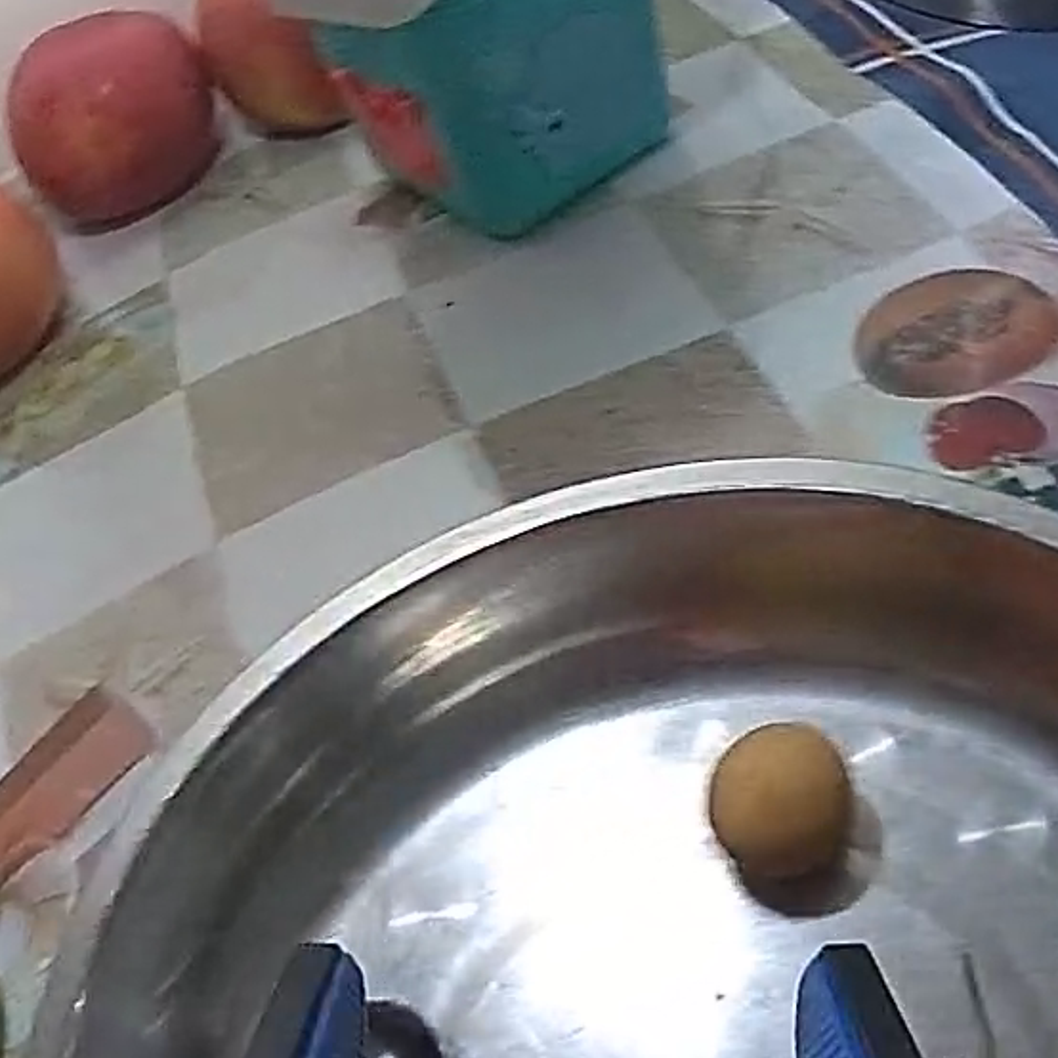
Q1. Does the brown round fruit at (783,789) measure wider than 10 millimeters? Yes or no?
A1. yes

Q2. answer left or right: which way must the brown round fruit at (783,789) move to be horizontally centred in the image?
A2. left

